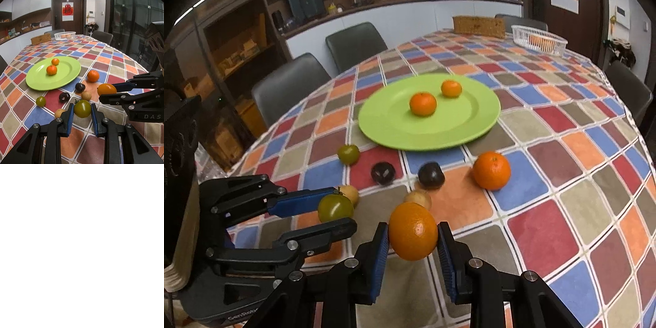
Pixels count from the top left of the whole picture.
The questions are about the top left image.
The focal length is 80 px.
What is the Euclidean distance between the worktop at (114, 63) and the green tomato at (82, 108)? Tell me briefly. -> Just about 33.4 cm.
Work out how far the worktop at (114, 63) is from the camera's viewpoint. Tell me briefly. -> Estimated at 36.5 cm.
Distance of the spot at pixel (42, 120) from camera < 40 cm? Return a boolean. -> true
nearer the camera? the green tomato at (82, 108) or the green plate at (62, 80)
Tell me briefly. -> The green tomato sits closer.
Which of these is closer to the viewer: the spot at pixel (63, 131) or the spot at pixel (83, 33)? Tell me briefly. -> The spot at pixel (63, 131) is in front.
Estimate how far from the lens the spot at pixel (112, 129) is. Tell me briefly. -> Close to 5.9 cm.
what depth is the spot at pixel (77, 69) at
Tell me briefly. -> Its depth is about 27.2 cm.
